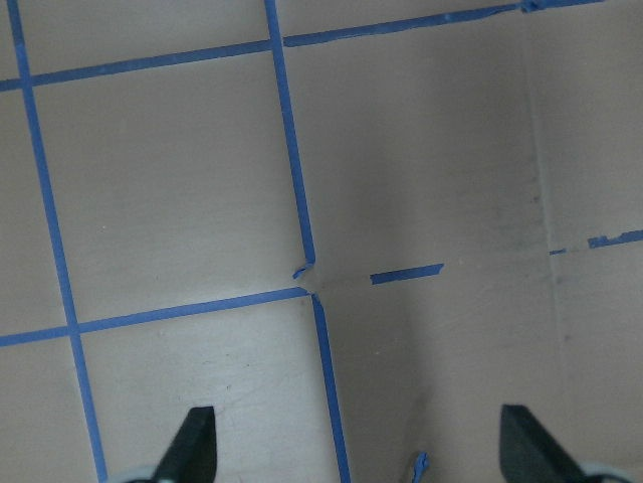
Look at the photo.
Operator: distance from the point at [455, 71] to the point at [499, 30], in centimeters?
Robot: 6.0 centimeters.
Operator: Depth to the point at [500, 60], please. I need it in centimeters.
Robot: 46.1 centimeters.
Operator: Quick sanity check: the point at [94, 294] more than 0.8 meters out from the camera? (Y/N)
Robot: N.
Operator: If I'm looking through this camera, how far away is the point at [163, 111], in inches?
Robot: 17.9 inches.
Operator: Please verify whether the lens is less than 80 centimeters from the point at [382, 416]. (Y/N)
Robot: Y.
